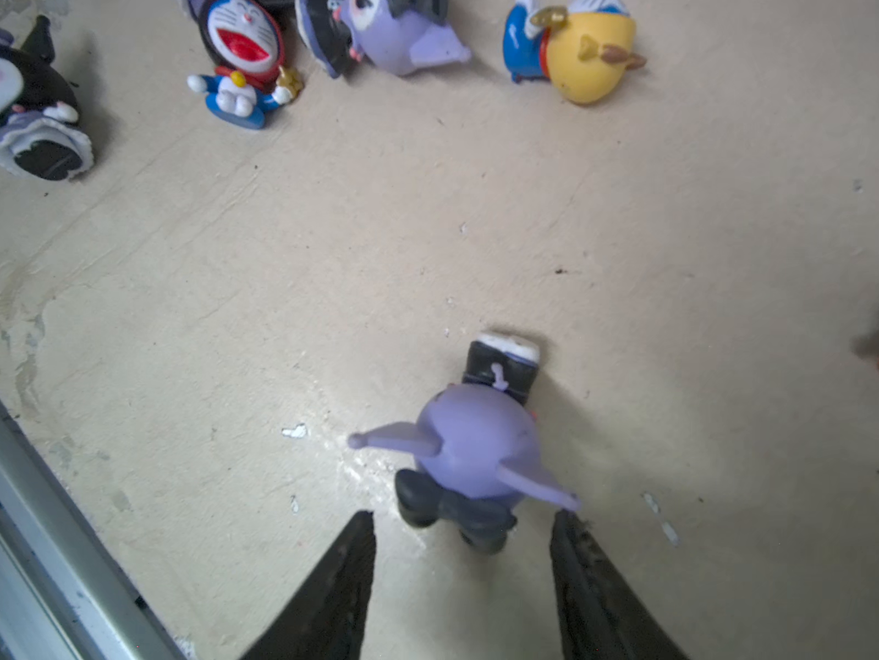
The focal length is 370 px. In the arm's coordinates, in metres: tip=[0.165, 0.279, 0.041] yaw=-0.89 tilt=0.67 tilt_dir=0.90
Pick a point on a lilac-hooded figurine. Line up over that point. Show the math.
Lilac-hooded figurine: pixel (402, 33)
Spot straight below the gripper: (476, 505)
Error right in the image ≈ -0.020 m
Error up in the image ≈ 0.147 m
Image right, in the arm's axes = (cos(yaw), sin(yaw)) = (cos(-0.89), sin(-0.89)) = (0.629, -0.777)
Image up, in the arm's axes = (-sin(yaw), cos(yaw)) = (0.777, 0.629)
Move = error right · image right + error up · image up = -0.020 · (0.629, -0.777) + 0.147 · (0.777, 0.629) = (0.102, 0.108) m
Target = tip + move = (0.165, 0.279) + (0.102, 0.108) = (0.267, 0.387) m
Distance to move = √(0.102² + 0.108²) = 0.149 m
Lined up to begin with (within 0.02 m)? 0.149 ≥ 0.02, so no
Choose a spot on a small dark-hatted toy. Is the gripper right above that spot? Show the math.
Small dark-hatted toy: pixel (28, 145)
Spot straight below the gripper: (476, 505)
Error right in the image ≈ -0.178 m
Error up in the image ≈ 0.129 m
Image right, in the arm's axes = (cos(yaw), sin(yaw)) = (cos(-0.89), sin(-0.89)) = (0.629, -0.777)
Image up, in the arm's axes = (-sin(yaw), cos(yaw)) = (0.777, 0.629)
Move = error right · image right + error up · image up = -0.178 · (0.629, -0.777) + 0.129 · (0.777, 0.629) = (-0.012, 0.219) m
Target = tip + move = (0.165, 0.279) + (-0.012, 0.219) = (0.153, 0.498) m
Distance to move = √((-0.012)² + 0.219²) = 0.219 m
Lined up (within 0.02 m)? 0.219 ≥ 0.02, so no
